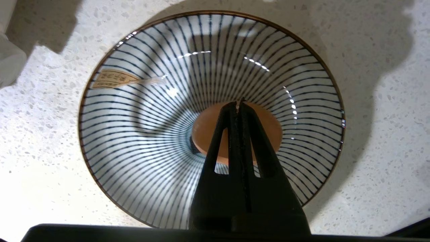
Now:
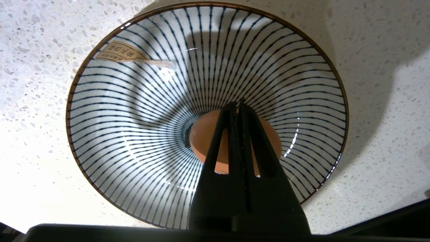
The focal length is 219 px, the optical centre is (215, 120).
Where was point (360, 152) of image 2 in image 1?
[359, 175]
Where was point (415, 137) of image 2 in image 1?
[409, 159]
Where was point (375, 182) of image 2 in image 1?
[378, 201]
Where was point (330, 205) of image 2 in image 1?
[337, 225]
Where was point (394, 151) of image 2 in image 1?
[391, 172]
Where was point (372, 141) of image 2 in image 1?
[368, 164]
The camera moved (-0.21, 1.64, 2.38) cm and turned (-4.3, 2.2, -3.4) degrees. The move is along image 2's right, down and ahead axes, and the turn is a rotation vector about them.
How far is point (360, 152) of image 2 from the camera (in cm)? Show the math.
Match in image 1: (359, 175)
Lens distortion: small
Without the rotation = (359, 175) rotated by (4.3, -2.2, 3.4) degrees = (342, 165)
Shift in x = 342 - 360 = -18 px
Pixels from centre = 342 - 215 = 127 px
Depth = (focal length * move right - pixels from centre * move ahead) / shift = (219 * (-0.21) - 127 * 2.38) / (-18) = (-45.99 - 302.26) / (-18) = -348.25 / (-18) = 19.3 cm
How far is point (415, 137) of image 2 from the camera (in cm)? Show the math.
Match in image 1: (409, 159)
Lens distortion: small
Without the rotation = (409, 159) rotated by (4.3, -2.2, 3.4) degrees = (390, 152)
Shift in x = 390 - 415 = -25 px
Pixels from centre = 390 - 215 = 175 px
Depth = (focal length * move right - pixels from centre * move ahead) / shift = (219 * (-0.21) - 175 * 2.38) / (-25) = (-45.99 - 416.5) / (-25) = -462.49 / (-25) = 18.5 cm
